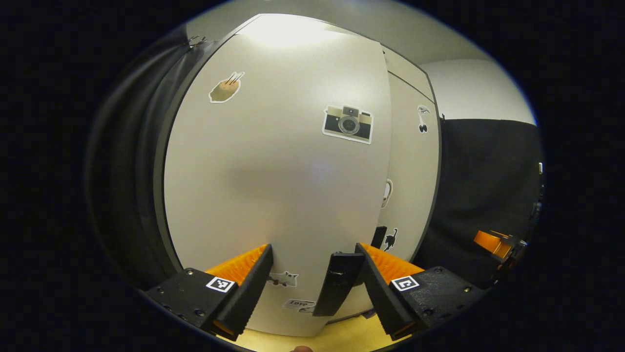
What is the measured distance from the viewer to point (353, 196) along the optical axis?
13.4 cm

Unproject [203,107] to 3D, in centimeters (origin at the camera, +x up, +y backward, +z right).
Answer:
(7.5, -10.0, -9.8)

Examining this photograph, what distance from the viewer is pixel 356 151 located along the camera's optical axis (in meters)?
0.130

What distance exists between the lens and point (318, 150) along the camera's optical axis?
0.124m

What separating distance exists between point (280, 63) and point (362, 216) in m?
0.186

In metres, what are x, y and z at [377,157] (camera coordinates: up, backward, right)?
(0.024, -0.135, 0.061)

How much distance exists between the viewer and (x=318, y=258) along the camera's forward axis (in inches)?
5.31

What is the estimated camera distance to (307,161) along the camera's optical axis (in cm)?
12.4

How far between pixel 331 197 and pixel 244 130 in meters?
0.096

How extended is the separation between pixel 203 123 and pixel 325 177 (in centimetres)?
12.0

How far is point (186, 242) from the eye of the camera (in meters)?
0.108

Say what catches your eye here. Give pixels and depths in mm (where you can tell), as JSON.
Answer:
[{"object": "cherry sticker", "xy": [421, 113]}, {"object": "black cat sticker", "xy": [390, 239]}, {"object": "dark vertical door handle", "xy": [338, 283]}, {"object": "brownish sticker", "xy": [224, 88], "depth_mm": 102}, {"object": "small grey animal sticker", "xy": [283, 279], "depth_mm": 131}, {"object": "lettered sticker", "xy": [299, 305]}]

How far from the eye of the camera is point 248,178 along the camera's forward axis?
116mm

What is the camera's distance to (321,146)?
125mm
